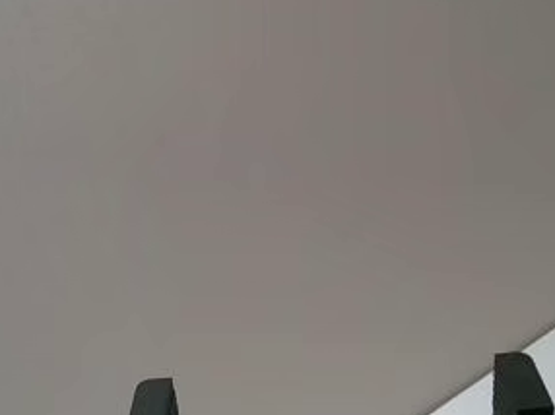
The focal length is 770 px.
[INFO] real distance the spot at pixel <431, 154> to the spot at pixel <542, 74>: 0.085 meters.
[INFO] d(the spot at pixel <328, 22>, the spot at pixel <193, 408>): 0.186 meters.
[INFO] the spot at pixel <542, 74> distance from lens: 0.413 meters.
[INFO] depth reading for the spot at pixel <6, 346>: 0.311 meters.
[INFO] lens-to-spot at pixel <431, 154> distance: 0.389 meters.
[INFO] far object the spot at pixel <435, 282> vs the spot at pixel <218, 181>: The spot at pixel <435, 282>.
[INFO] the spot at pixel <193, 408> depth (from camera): 0.355 meters.
